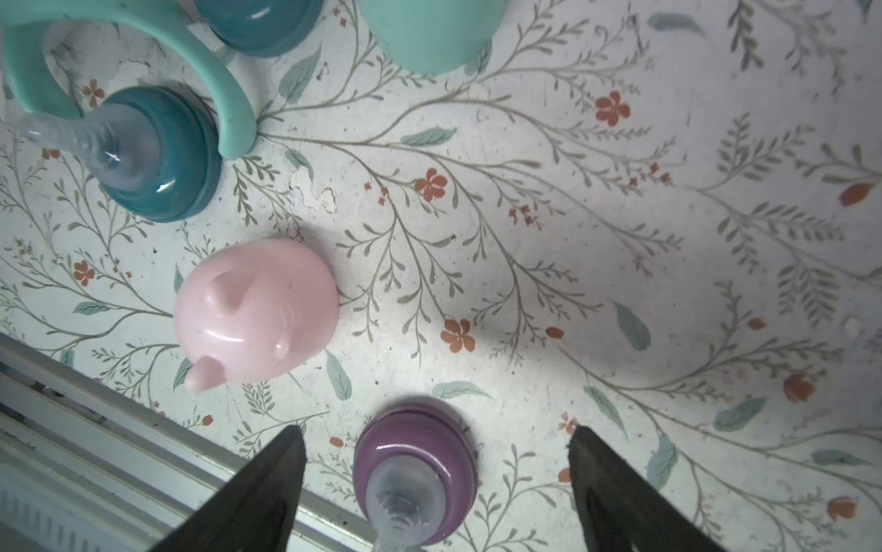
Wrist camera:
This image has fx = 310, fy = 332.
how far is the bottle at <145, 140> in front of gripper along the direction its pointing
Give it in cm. 10.1
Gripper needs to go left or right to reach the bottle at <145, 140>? left
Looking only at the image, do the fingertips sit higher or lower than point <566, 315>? lower
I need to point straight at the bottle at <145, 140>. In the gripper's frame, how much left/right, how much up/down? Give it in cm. 14.8 to the left, 7.3 up
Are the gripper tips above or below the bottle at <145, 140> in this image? below
